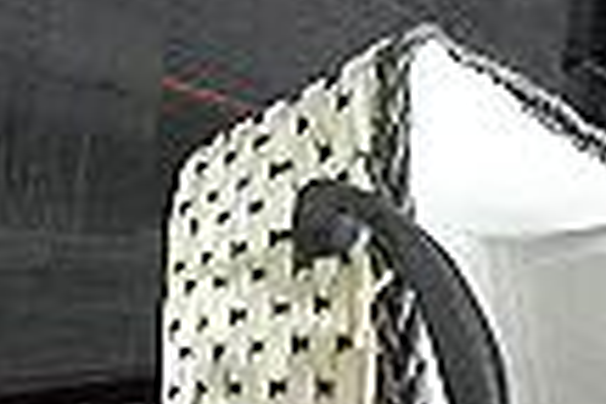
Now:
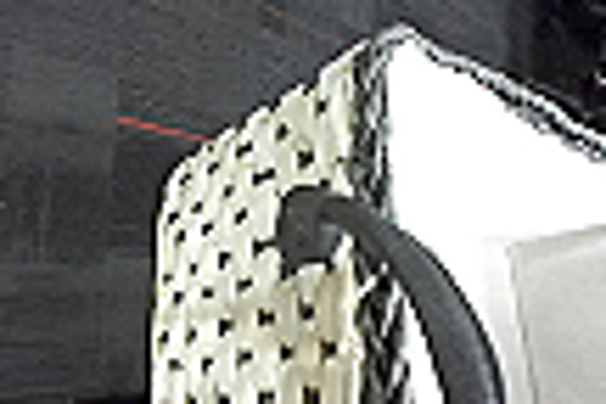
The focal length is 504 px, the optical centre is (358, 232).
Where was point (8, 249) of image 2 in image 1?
[41, 217]
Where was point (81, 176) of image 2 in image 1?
[120, 141]
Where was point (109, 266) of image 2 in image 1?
[145, 240]
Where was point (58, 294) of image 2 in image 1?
[92, 268]
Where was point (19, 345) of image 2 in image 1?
[49, 319]
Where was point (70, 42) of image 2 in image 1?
out of view
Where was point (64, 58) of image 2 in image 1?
[108, 8]
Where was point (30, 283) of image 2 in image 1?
[63, 254]
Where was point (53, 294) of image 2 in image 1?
[86, 267]
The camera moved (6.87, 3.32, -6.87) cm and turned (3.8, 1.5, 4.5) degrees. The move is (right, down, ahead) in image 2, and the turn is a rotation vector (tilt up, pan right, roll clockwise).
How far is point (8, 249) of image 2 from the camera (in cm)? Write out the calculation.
Same point in image 1: (41, 217)
Lens distortion: small
Corrected for the turn = (41, 217) rotated by (-3.8, -1.5, -4.5) degrees = (23, 276)
Shift in y = 276 - 249 = 27 px
Pixels from centre = 276 - 232 = 44 px
Depth = (focal length * move down - pixels from centre * move ahead) / shift = (504 * 3.32 - 44 * (-6.87)) / 27 = (1673.28 - (-302.28)) / 27 = 1975.56 / 27 = 73.2 cm
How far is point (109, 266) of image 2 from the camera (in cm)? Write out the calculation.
Same point in image 1: (145, 240)
Lens distortion: small
Corrected for the turn = (145, 240) rotated by (-3.8, -1.5, -4.5) degrees = (131, 291)
Shift in y = 291 - 266 = 25 px
Pixels from centre = 291 - 232 = 59 px
Depth = (focal length * move down - pixels from centre * move ahead) / shift = (504 * 3.32 - 59 * (-6.87)) / 25 = (1673.28 - (-405.33)) / 25 = 2078.61 / 25 = 83.1 cm
